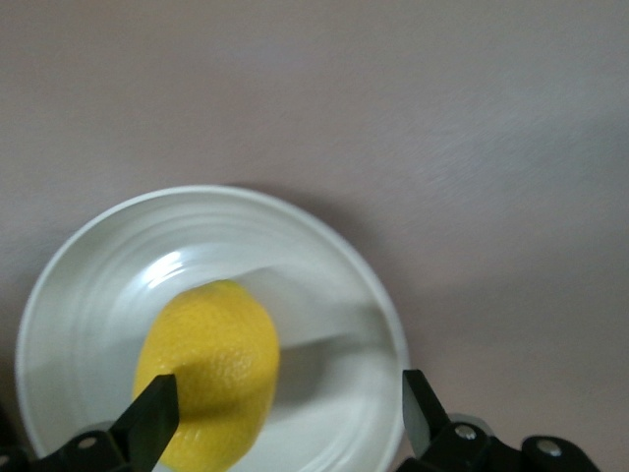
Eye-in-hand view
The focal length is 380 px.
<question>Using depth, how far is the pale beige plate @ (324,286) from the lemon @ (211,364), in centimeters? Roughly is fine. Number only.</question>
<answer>7</answer>
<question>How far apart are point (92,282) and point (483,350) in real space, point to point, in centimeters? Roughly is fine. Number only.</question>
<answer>21</answer>
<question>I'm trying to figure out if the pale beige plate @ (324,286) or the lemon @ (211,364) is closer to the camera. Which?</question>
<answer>lemon</answer>
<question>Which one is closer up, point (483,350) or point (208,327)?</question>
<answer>point (208,327)</answer>
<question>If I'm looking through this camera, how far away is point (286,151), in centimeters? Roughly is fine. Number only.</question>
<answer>20</answer>
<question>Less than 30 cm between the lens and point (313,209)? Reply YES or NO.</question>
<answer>YES</answer>
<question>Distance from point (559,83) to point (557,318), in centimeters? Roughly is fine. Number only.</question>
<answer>12</answer>
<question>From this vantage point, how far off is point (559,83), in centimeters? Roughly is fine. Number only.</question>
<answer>19</answer>
